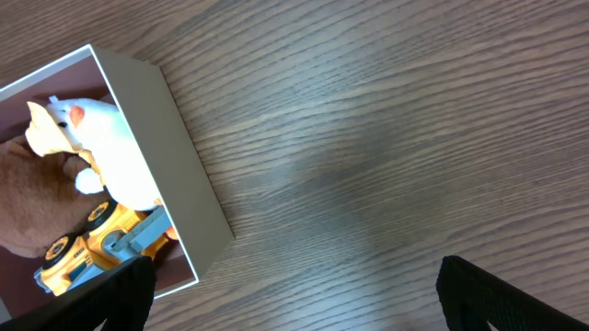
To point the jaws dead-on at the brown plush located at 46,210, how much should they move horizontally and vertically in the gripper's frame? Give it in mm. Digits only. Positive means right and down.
(-211, 69)
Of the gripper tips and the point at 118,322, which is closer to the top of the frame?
the gripper tips
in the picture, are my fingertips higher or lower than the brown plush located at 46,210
lower
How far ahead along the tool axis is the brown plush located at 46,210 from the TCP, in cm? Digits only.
14.0
